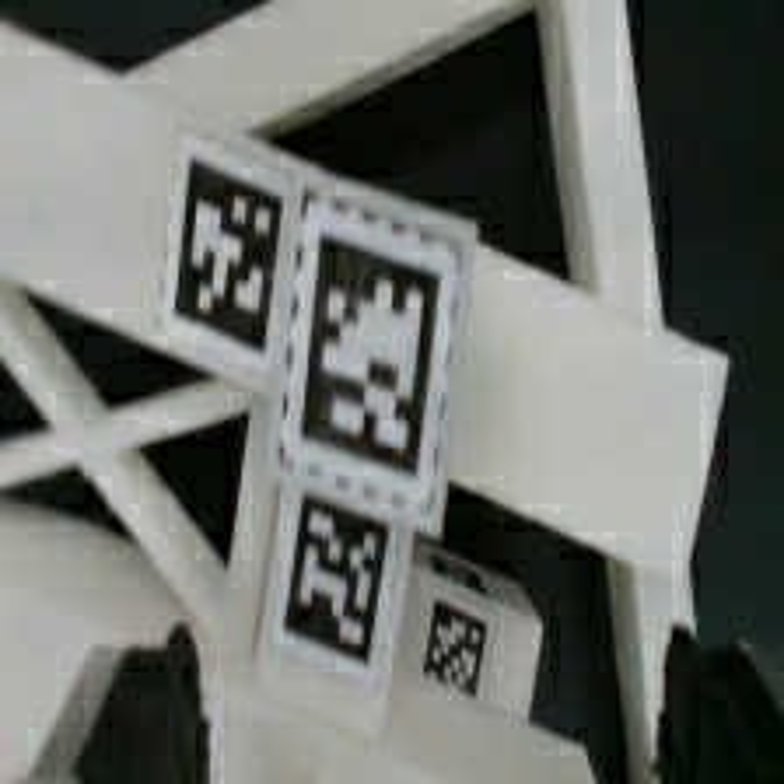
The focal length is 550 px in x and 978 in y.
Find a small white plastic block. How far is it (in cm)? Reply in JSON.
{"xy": [337, 575], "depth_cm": 12.4}
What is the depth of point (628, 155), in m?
0.18
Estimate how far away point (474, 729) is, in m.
0.14
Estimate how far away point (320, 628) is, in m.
0.12
